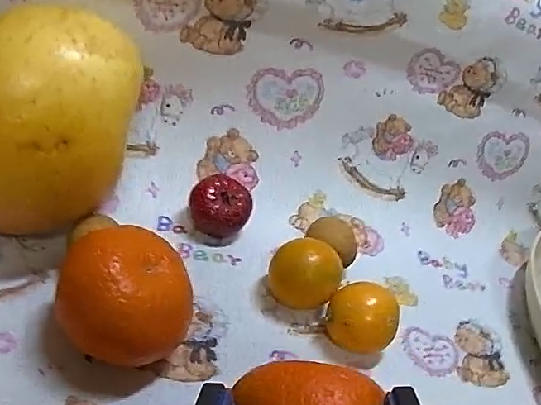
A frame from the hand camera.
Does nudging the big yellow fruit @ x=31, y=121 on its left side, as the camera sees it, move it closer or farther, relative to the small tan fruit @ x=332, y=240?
closer
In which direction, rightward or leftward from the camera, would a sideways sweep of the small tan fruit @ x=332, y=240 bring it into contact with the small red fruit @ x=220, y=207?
leftward
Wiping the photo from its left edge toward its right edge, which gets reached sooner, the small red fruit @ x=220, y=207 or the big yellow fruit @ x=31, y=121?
the big yellow fruit
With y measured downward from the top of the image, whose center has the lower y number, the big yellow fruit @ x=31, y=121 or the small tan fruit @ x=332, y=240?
the big yellow fruit
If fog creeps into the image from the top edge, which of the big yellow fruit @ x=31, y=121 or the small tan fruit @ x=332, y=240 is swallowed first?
the big yellow fruit
